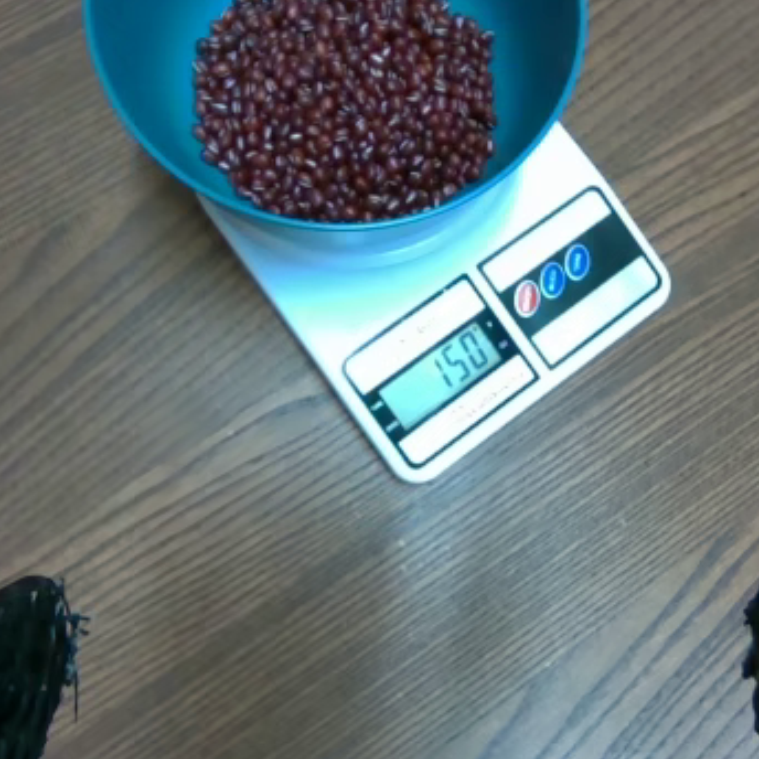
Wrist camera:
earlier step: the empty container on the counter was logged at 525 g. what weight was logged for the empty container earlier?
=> it was logged at 525 g.
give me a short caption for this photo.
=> red beans being weighed in a blue bowl on a kitchen scale.
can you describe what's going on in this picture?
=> a blue bowl of small dark red beans is sitting on a white digital scale, which rests on a brown wood-grain surface. the scale's display is lit and facing up, and dark gripper parts poke in at the lower left and right edges.
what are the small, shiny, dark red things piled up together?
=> they look like dried red beans, probably adzuki beans.
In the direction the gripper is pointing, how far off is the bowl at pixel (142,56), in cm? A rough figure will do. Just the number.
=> 21
